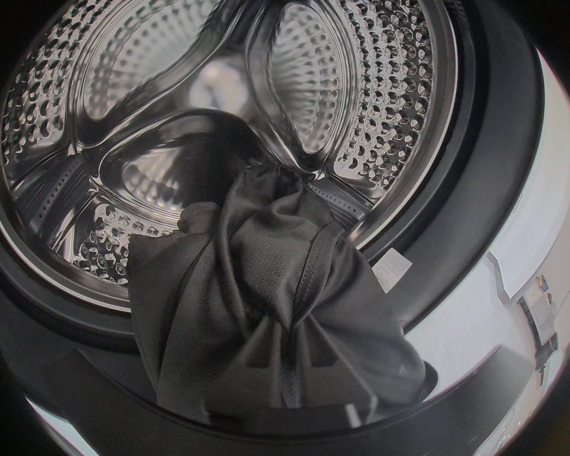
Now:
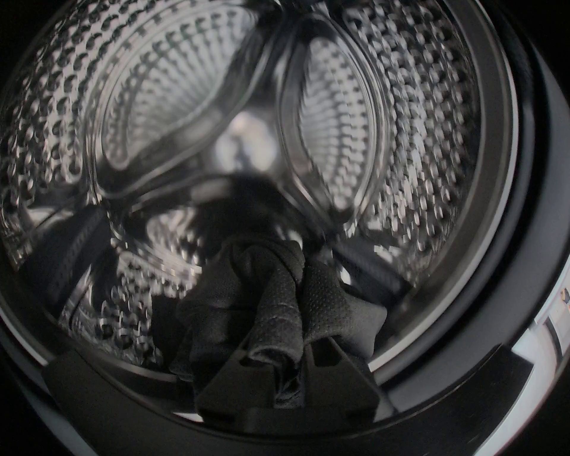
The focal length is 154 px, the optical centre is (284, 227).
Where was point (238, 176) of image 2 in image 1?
[210, 117]
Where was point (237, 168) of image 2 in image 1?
[209, 110]
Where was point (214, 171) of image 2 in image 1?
[188, 112]
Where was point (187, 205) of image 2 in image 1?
[163, 149]
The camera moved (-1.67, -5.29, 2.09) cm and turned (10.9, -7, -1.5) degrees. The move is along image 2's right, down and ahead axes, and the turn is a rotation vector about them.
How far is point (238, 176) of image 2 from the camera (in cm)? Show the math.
Match in image 1: (210, 117)
Lens distortion: too large to triangulate
Depth ≈ 19.5 cm
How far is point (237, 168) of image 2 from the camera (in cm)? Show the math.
Match in image 1: (209, 110)
Lens distortion: too large to triangulate
Depth ≈ 18.8 cm
